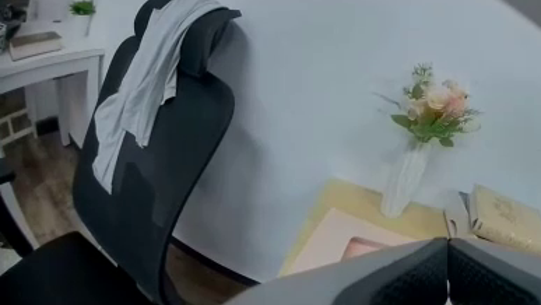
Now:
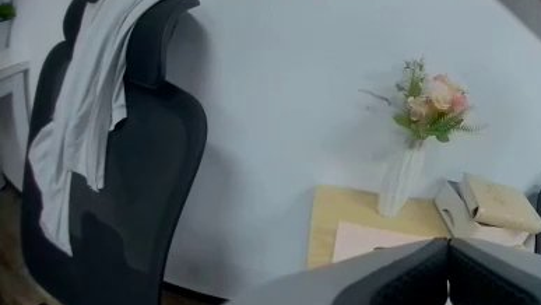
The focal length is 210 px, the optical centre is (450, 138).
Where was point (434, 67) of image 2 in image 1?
[445, 75]
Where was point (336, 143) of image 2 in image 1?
[349, 141]
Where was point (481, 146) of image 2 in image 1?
[497, 158]
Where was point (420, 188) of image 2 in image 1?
[427, 195]
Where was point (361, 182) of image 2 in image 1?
[371, 181]
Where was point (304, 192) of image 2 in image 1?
[319, 183]
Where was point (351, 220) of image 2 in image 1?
[351, 213]
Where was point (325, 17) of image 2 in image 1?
[343, 28]
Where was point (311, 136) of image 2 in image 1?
[328, 132]
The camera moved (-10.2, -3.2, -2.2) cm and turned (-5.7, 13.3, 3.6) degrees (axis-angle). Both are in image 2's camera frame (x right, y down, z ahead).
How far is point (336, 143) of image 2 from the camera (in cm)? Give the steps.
In image 1: (349, 141)
Lens distortion: too large to triangulate
Estimated depth ≈ 46.2 cm
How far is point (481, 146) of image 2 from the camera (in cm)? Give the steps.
In image 1: (497, 158)
Lens distortion: small
Without the rotation = (497, 158) rotated by (5.7, -13.3, -3.6) degrees = (448, 135)
Parallax in x = 448 − 481 = -33 px
Pixels from centre = 448 − 450 = -2 px
Depth = (focal length × move right − pixels from centre × move ahead) ÷ parallax = (210 × (-10.2) − (-2) × (-2.2)) ÷ (-33) = (-2142 − 4.4) ÷ (-33) = -2146.4 ÷ (-33) = 65.0 cm
